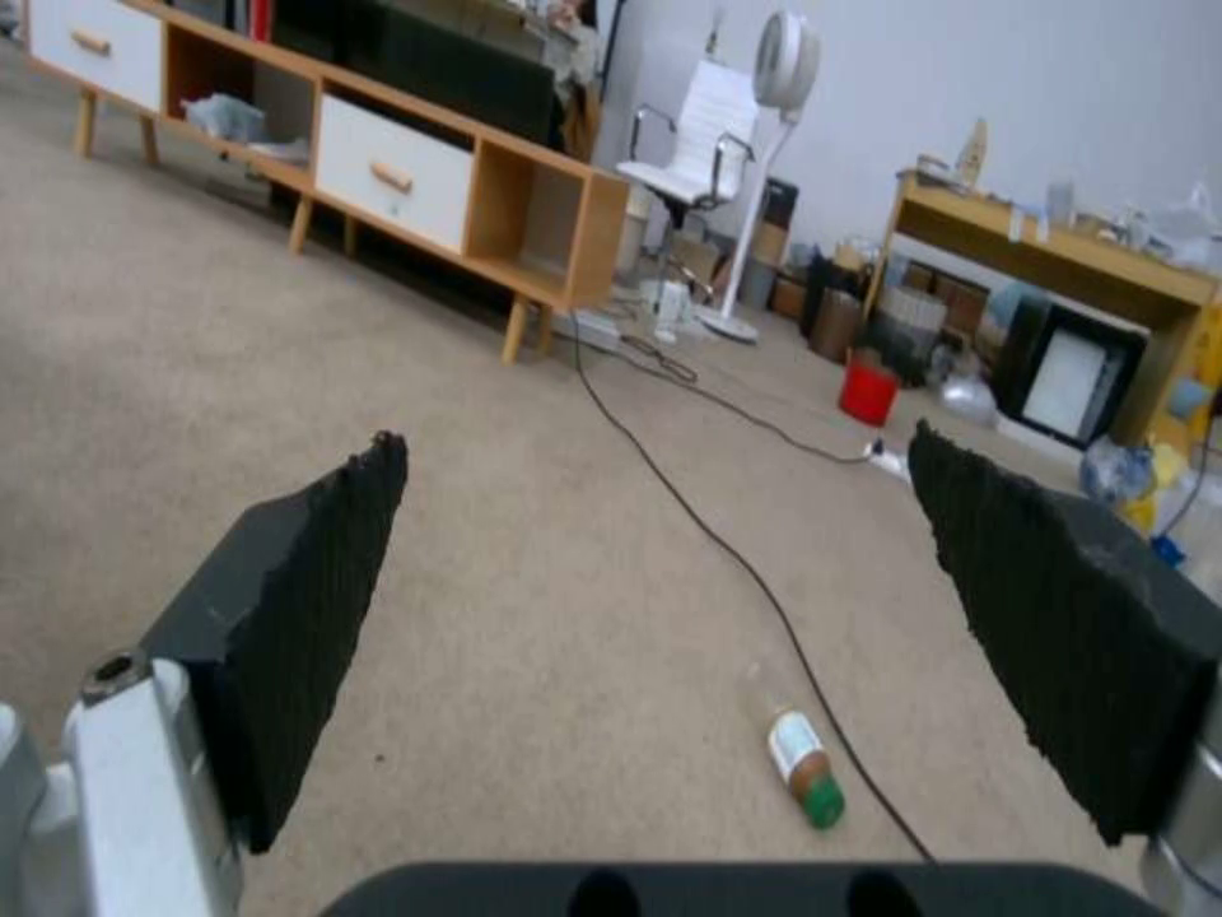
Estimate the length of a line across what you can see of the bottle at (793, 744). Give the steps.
Real size ≈ 4.9 cm
Edges: (771, 756), (816, 733)
Size in the image = √((816 − 771)² + (756 − 733)²) = 51 px
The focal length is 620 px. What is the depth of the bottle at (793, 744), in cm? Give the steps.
Depth = focal length × real size ÷ size in the image = 620 × 4.9 ÷ 51 = 59.6 cm
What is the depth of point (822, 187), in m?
3.925
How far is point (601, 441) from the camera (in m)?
1.263
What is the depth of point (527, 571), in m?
0.820
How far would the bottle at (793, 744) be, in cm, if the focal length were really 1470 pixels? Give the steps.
Depth = focal length × real size ÷ size in the image = 1470 × 4.9 ÷ 51 = 141.2 cm
